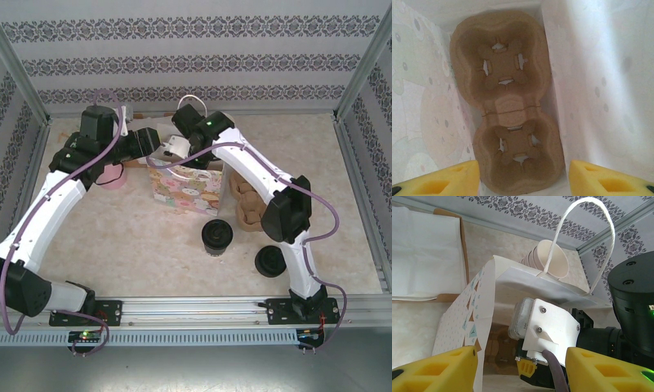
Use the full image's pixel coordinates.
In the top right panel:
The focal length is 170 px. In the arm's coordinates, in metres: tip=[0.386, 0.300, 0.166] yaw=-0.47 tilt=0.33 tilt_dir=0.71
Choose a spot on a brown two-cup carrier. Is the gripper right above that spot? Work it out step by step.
Brown two-cup carrier: at (506, 107)
Going straight down, the gripper lands at: (511, 121)
Error right in the image ≈ -0.005 m
Error up in the image ≈ 0.017 m
Image right, in the arm's axes = (cos(yaw), sin(yaw)) = (cos(-0.47), sin(-0.47)) = (0.892, -0.453)
Image up, in the arm's axes = (-sin(yaw), cos(yaw)) = (0.453, 0.892)
Move = error right × image right + error up × image up = -0.005 × (0.892, -0.453) + 0.017 × (0.453, 0.892) = (0.003, 0.017) m
New position = tip + move = (0.386, 0.300) + (0.003, 0.017) = (0.389, 0.317) m
Length of the move = √(0.003² + 0.017²) = 0.017 m
Lined up (within 0.02 m)? 0.017 < 0.02, so yes
